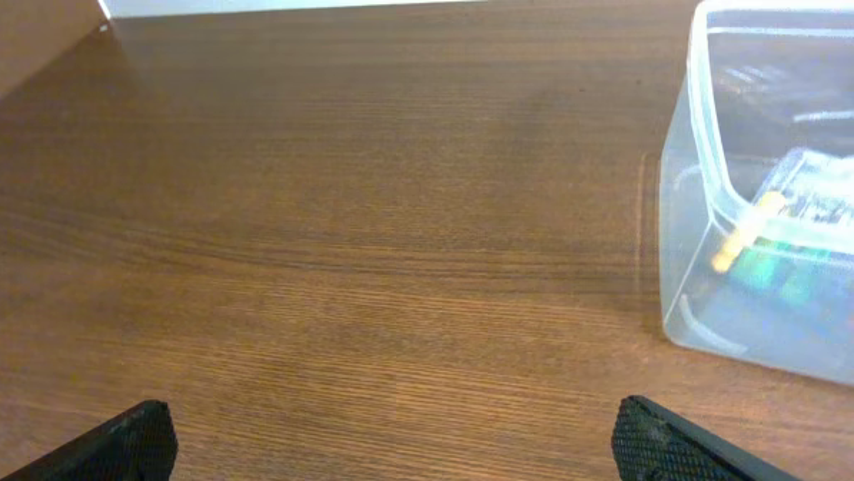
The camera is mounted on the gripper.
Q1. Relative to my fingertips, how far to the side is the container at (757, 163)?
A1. 9.6 in to the right.

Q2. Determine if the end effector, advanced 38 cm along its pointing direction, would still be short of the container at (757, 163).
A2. No.

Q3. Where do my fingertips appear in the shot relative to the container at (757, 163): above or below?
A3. Below.

